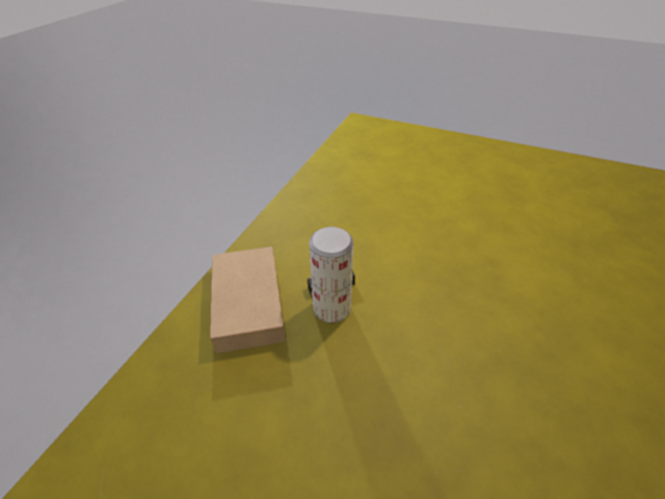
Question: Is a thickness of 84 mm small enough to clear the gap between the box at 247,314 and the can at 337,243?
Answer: no

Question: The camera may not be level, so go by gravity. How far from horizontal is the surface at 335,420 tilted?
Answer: 0°

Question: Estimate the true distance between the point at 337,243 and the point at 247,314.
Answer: 155 mm

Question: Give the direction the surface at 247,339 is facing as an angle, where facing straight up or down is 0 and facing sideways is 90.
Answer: 90°

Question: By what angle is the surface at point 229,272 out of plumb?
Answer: 90°

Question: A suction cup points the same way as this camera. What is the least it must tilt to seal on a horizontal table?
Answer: 46°

